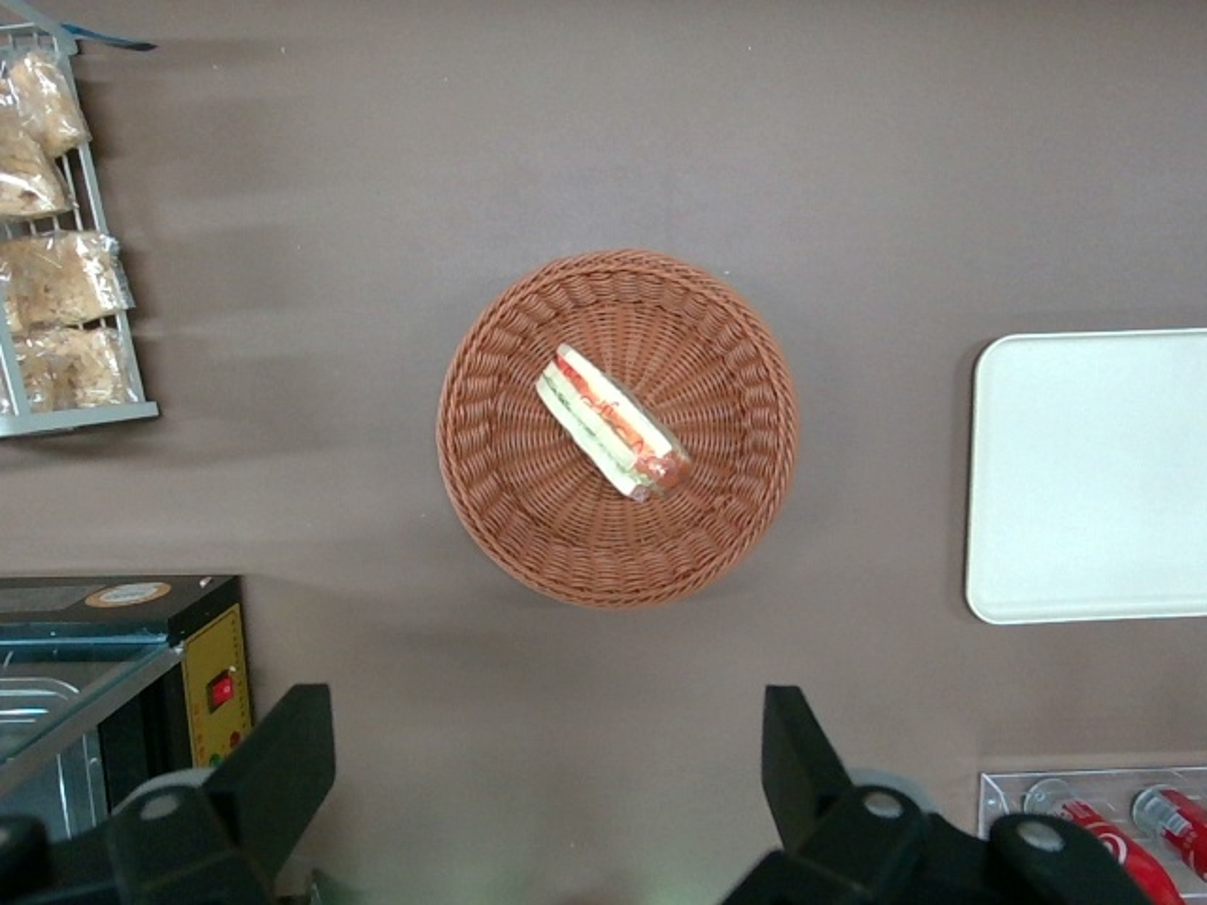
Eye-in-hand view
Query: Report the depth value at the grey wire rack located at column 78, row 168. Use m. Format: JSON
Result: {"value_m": 0.567}
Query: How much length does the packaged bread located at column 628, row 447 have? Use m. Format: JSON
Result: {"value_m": 0.135}
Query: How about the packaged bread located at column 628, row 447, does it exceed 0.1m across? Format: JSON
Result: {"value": false}
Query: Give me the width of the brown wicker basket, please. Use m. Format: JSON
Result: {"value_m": 0.280}
